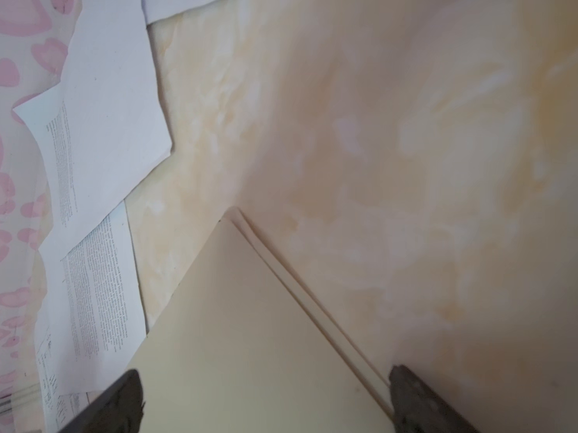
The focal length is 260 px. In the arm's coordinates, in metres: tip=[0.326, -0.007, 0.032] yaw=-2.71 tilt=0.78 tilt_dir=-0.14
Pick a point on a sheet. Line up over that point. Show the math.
Sheet: pixel (94, 122)
Going straight down, the gripper lands at: (299, 355)
Error right in the image ≈ -0.243 m
Error up in the image ≈ 0.143 m
Image right, in the arm's axes = (cos(yaw), sin(yaw)) = (cos(-2.71), sin(-2.71)) = (-0.908, -0.418)
Image up, in the arm's axes = (-sin(yaw), cos(yaw)) = (0.418, -0.908)
Move = error right × image right + error up × image up = -0.243 × (-0.908, -0.418) + 0.143 × (0.418, -0.908) = (0.280, -0.028) m
Target = tip + move = (0.326, -0.007) + (0.280, -0.028) = (0.606, -0.035) m
Distance to move = √(0.280² + (-0.028)²) = 0.281 m
Lined up already (within 0.02 m)? 0.281 ≥ 0.02, so no
